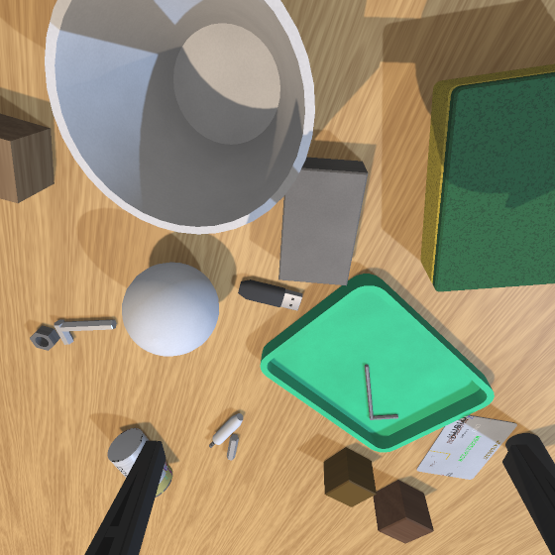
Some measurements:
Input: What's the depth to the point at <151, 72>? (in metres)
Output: Approximately 0.158 m
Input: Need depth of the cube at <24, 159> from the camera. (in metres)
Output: Approximately 0.184 m
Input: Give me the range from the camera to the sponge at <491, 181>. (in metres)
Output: Approximately 0.165 m
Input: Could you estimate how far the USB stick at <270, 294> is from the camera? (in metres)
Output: Approximately 0.238 m
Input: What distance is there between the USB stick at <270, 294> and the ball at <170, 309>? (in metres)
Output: Approximately 0.067 m
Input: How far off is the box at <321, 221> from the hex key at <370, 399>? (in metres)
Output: Approximately 0.165 m
